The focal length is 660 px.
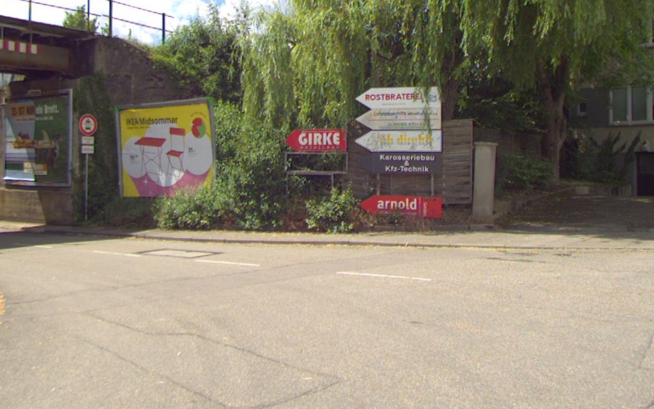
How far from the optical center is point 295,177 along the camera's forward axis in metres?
15.8

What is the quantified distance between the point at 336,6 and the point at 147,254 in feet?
24.1

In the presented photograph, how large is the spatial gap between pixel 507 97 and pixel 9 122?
1648 cm

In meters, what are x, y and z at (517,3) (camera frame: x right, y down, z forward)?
(3.86, -3.97, 13.71)

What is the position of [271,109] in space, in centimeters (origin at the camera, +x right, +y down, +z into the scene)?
(-138, -225, 1621)

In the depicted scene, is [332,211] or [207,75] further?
[207,75]

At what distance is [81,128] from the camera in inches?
725

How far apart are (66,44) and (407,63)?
11.0 m

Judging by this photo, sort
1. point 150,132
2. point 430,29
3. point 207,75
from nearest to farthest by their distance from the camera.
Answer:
point 430,29 < point 150,132 < point 207,75

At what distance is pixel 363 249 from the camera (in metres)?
12.4

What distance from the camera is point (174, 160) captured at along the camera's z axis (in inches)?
714

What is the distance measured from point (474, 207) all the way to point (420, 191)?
3.93ft

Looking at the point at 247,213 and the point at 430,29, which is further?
the point at 247,213

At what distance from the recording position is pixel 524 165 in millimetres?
23029

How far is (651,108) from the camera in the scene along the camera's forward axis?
98.0 feet

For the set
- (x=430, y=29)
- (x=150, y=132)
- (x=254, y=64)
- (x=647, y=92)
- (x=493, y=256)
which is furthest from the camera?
(x=647, y=92)

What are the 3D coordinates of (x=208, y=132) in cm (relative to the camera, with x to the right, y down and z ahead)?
(-315, -185, 1740)

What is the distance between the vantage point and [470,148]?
1497 centimetres

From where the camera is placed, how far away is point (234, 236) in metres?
14.8

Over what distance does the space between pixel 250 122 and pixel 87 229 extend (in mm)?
5258

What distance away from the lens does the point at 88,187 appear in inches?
762

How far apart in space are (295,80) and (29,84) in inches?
348

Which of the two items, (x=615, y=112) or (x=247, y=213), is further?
(x=615, y=112)
